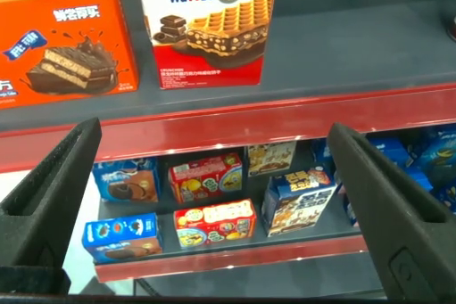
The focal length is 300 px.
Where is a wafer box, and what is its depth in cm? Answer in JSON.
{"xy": [207, 18], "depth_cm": 21.0}
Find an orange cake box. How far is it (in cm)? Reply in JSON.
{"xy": [15, 45], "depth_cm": 21.5}
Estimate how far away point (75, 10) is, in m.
0.198
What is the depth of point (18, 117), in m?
0.249
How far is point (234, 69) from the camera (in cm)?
24.4
